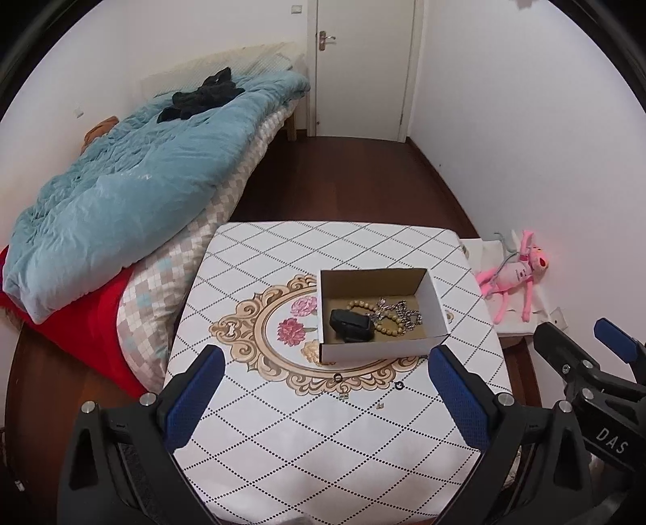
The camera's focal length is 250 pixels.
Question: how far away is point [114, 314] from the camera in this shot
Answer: 319 mm

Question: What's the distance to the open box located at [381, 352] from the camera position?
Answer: 319 mm

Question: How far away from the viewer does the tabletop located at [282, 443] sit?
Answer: 265 mm

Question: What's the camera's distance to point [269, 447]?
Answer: 260 mm

